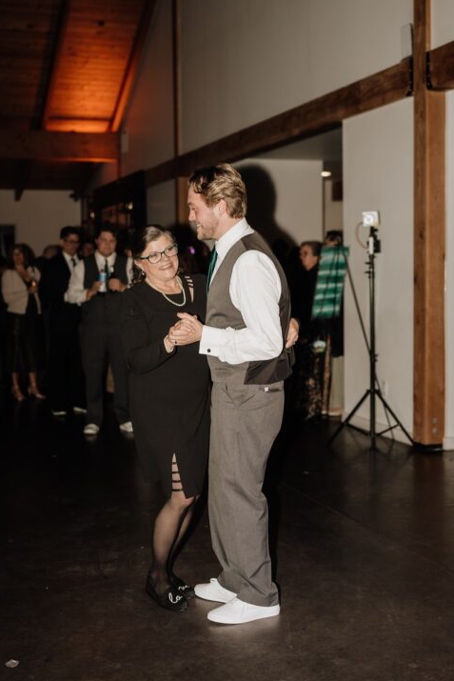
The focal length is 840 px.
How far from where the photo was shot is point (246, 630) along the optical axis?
2.98 metres

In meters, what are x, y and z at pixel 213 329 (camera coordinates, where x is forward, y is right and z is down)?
(2.71, -0.04, -0.04)

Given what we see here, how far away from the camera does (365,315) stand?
6.36m

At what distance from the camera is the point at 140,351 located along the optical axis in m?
2.93

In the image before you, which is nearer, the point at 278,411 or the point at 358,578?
the point at 278,411

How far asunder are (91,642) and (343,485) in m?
2.33

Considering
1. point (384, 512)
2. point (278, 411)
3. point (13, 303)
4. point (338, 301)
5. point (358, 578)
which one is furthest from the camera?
point (13, 303)

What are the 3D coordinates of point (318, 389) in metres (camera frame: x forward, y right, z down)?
(7.05, 0.77, 0.41)

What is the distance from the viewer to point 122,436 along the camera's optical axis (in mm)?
6384

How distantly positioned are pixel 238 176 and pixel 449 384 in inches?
131

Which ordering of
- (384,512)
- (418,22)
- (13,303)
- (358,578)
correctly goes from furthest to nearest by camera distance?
1. (13,303)
2. (418,22)
3. (384,512)
4. (358,578)

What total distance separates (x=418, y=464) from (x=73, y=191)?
1130cm

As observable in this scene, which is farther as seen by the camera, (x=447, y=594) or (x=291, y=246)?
(x=291, y=246)

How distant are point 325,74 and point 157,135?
469 centimetres

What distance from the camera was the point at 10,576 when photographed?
139 inches

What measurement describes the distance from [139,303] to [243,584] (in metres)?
1.08

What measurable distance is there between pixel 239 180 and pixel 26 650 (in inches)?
68.4

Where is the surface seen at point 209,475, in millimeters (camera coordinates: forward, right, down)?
(2991, -61, 481)

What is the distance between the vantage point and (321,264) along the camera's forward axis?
6.52 metres

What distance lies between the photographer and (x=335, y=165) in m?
10.1

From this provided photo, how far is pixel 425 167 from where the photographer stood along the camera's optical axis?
5.44 m

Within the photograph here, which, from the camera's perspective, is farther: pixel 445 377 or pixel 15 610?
pixel 445 377

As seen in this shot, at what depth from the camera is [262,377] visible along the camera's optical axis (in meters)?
2.81
